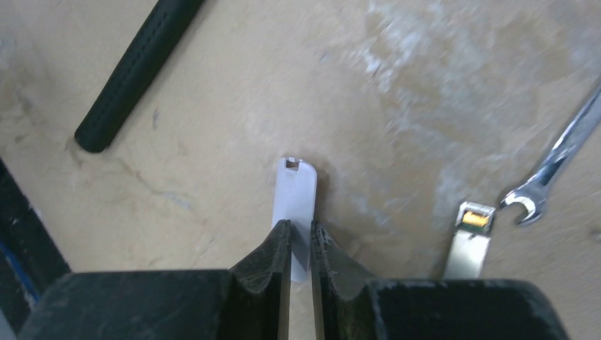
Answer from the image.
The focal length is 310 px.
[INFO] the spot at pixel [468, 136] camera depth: 128 mm
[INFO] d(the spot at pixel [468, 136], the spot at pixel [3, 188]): 338 mm
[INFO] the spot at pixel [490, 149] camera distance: 126 mm
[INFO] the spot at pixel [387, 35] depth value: 134 mm
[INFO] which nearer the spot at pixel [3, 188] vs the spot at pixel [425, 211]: the spot at pixel [425, 211]
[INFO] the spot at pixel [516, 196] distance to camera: 122 mm
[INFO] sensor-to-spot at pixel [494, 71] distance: 122 mm
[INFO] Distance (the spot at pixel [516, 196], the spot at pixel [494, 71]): 51 mm
